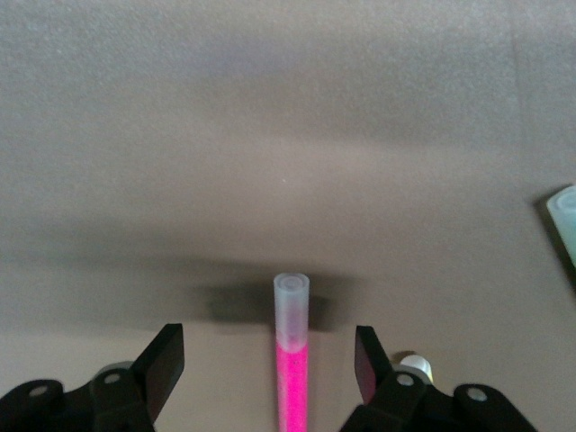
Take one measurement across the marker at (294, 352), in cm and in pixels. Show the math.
True span: about 1.5 cm
Endpoints: (276, 352), (307, 352)
Span in the image = 307 - 276 = 31 px
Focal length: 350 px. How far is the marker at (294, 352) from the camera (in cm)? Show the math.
Depth = focal length * true span / span in the image = 350 * 1.5 / 31 = 16.9 cm
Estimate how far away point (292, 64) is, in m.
0.118
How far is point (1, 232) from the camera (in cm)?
14.9
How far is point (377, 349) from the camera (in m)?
0.131
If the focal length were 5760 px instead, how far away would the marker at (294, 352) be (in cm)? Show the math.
Depth = focal length * true span / span in the image = 5760 * 1.5 / 31 = 278.7 cm
